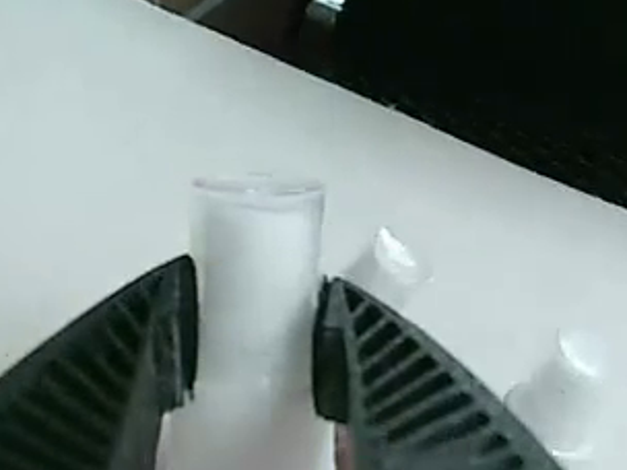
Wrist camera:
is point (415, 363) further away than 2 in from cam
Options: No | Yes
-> Yes
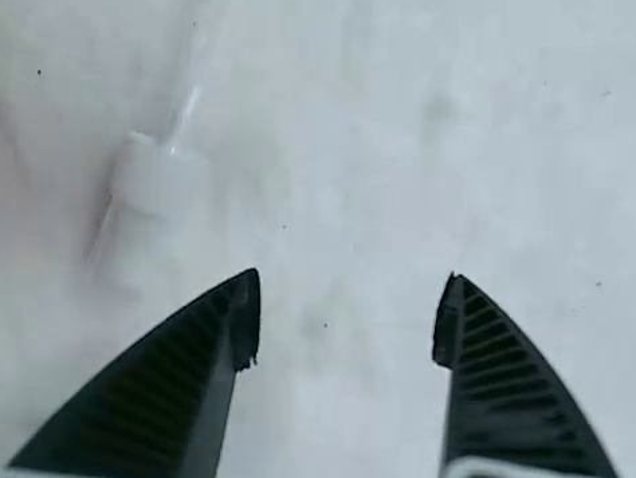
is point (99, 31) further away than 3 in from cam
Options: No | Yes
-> Yes
